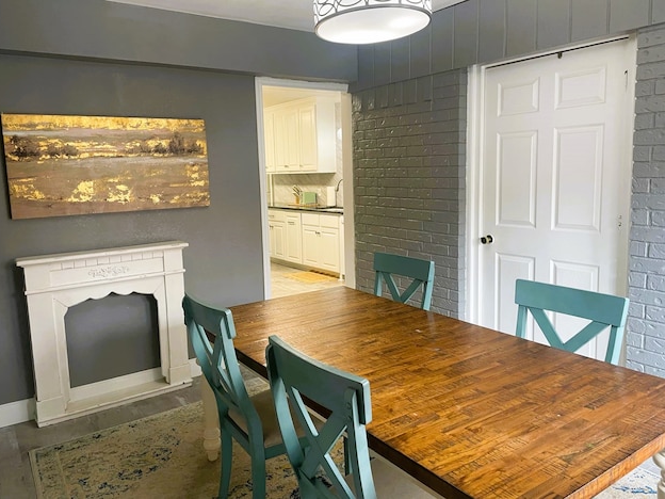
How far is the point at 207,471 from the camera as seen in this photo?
2439mm

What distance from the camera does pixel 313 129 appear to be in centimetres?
656

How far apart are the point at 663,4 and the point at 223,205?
9.09ft

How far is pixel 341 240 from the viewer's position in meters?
6.30

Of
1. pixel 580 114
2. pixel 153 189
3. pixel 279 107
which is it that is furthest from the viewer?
pixel 279 107

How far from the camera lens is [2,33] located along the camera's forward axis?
2681 mm

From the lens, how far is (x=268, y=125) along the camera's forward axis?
24.9 ft

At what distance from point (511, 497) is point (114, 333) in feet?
9.60

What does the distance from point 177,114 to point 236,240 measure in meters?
0.96

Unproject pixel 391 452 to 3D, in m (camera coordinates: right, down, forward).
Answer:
(0.14, 0.47, 1.18)

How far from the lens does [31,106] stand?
115 inches

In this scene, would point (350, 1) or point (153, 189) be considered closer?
point (350, 1)

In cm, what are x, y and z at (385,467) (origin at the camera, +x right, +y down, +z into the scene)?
(17, 69, 162)

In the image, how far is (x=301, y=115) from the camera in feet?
22.2

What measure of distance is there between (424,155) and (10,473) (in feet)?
10.0

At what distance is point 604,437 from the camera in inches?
47.0

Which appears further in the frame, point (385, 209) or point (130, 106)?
point (385, 209)

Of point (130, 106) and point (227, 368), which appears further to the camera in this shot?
point (130, 106)

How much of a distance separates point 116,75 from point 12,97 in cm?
59

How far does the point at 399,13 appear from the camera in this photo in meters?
1.76

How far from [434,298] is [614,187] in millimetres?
1416

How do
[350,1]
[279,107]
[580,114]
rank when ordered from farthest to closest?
[279,107] → [580,114] → [350,1]

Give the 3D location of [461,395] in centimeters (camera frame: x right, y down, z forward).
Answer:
(36, 41, 144)
